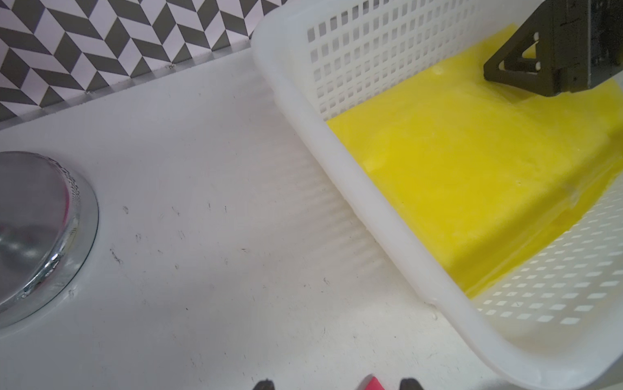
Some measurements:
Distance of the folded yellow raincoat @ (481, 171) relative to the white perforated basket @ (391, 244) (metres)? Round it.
Approx. 0.18m

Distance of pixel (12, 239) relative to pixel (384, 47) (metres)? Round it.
Approx. 0.36m

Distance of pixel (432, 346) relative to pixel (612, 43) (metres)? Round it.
Approx. 0.25m

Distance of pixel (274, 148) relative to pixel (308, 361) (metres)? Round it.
Approx. 0.19m

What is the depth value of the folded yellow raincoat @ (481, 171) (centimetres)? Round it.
Approx. 26cm

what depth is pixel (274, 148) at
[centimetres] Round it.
Approx. 29cm

